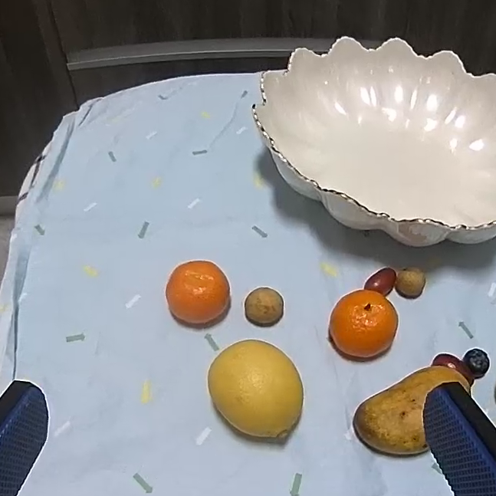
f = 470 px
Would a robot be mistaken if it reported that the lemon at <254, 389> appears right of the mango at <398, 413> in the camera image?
yes

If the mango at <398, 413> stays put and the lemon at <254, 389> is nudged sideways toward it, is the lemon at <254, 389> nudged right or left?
right

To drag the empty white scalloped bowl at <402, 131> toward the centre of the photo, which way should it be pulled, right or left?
left

